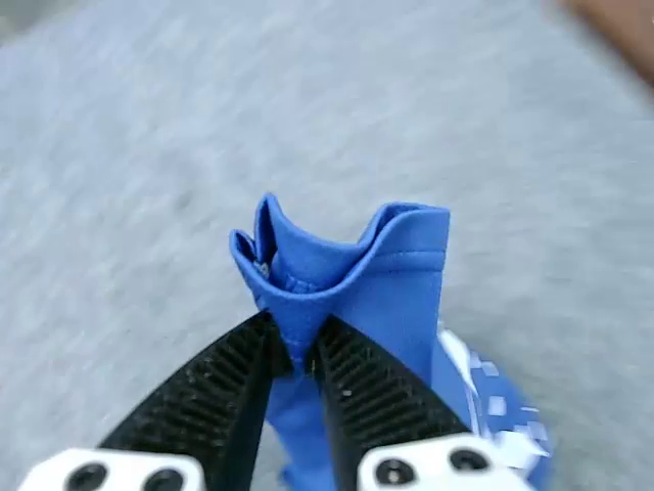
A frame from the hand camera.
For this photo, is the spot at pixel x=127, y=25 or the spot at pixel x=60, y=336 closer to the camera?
The spot at pixel x=60, y=336.
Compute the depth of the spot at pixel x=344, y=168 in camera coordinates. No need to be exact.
About 329 mm.
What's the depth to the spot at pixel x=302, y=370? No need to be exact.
About 127 mm.
